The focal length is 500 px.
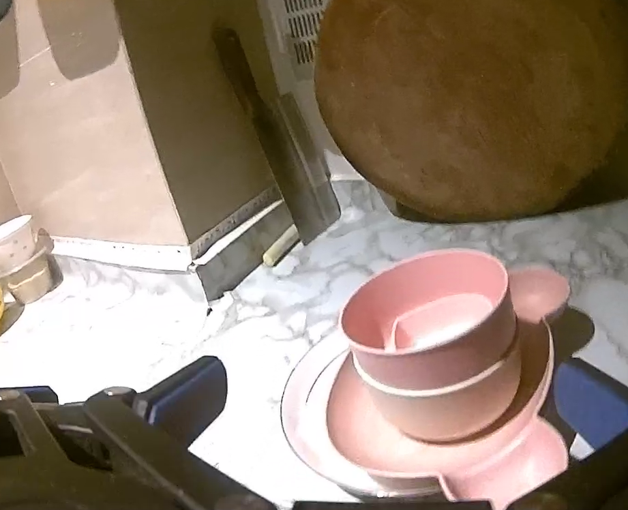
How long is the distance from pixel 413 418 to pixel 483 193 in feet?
1.22

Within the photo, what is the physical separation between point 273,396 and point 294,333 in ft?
0.30

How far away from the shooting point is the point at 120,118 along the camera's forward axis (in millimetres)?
546

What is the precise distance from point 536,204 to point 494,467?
1.324 ft

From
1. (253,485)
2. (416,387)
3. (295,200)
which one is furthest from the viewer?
(295,200)

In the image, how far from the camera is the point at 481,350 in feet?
0.89

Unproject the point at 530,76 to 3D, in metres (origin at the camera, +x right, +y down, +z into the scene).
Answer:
(0.234, -0.200, 0.500)

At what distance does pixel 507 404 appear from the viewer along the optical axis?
29.9 centimetres

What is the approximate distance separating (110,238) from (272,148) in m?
0.27

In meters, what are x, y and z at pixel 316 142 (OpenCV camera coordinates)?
(0.001, -0.161, 0.716)

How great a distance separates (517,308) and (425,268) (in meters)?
0.10

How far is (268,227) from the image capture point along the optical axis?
68.4 cm

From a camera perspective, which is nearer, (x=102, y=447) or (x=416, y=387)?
(x=102, y=447)

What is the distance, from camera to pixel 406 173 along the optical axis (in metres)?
0.61

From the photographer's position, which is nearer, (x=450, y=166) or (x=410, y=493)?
(x=410, y=493)

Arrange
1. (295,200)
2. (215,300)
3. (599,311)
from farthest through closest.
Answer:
1. (295,200)
2. (215,300)
3. (599,311)

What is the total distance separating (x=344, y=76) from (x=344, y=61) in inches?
0.72

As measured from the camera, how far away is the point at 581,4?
0.44 metres

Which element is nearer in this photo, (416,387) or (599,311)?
(416,387)

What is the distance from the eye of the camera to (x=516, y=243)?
558 mm

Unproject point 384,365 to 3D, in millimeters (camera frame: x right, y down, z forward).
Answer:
(39, 64, 286)

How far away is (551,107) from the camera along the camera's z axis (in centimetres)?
51.1

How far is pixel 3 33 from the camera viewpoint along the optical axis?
60.9 cm
